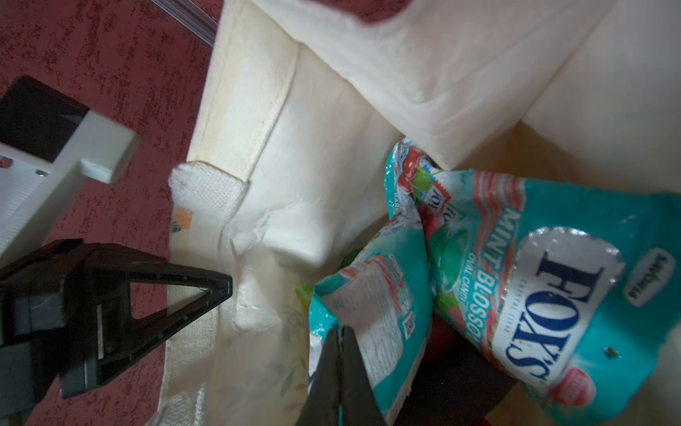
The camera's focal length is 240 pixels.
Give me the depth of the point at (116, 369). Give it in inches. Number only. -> 5.3
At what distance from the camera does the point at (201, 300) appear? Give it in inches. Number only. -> 6.7
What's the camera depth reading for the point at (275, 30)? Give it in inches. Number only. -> 3.7
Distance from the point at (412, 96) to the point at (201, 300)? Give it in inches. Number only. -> 7.0
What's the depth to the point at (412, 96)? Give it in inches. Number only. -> 3.2
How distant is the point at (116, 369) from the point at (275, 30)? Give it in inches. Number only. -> 7.4
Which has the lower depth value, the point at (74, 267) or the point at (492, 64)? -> point at (492, 64)
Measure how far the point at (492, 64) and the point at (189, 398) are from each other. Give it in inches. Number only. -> 8.9
